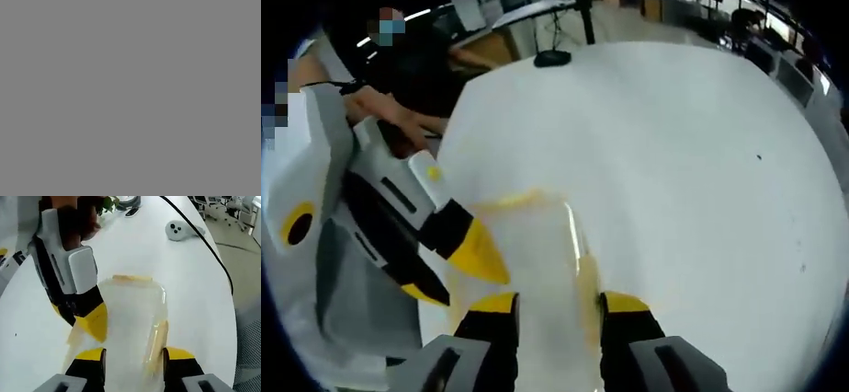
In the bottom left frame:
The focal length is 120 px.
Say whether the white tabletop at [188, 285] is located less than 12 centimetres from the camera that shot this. no
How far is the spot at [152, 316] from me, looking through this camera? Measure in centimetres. 21.6 centimetres
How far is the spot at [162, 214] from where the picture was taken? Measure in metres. 0.479 metres
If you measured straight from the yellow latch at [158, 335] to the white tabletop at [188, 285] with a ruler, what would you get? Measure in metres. 0.152 metres
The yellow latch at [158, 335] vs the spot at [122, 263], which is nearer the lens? the yellow latch at [158, 335]
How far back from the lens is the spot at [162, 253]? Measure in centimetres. 30.7 centimetres
